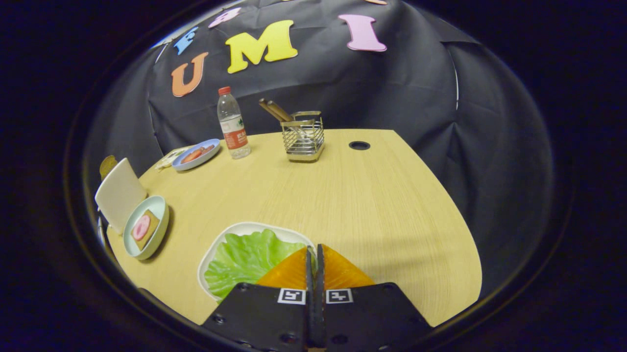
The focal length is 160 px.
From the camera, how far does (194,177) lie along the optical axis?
35.8 centimetres

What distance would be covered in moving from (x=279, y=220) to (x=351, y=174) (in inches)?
6.63

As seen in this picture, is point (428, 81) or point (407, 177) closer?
point (407, 177)

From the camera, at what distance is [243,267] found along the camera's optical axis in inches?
5.31

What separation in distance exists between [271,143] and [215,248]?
41.9 cm

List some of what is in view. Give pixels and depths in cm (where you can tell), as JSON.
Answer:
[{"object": "wire holder", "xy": [303, 139]}, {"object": "white toaster", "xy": [119, 193]}, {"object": "water bottle", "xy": [233, 124]}, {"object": "leafy greens", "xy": [245, 259], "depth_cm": 14.5}, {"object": "blue plate", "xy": [203, 157], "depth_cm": 40.5}, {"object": "pale round bowl", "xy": [156, 234]}]

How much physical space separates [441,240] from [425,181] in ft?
0.48

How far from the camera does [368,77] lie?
0.50 m

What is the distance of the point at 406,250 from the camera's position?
0.15 meters

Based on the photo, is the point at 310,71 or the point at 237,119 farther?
the point at 310,71

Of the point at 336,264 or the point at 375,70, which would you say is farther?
the point at 375,70

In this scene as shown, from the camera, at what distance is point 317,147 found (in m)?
0.36

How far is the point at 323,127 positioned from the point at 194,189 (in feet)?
1.89

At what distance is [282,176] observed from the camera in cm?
31.7

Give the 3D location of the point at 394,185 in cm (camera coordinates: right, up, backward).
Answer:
(13.6, -1.2, -26.0)

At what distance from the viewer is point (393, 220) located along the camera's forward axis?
0.19 metres

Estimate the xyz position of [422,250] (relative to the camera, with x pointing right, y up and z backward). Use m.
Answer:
(0.130, -0.101, -0.143)

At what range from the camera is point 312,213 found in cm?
22.2
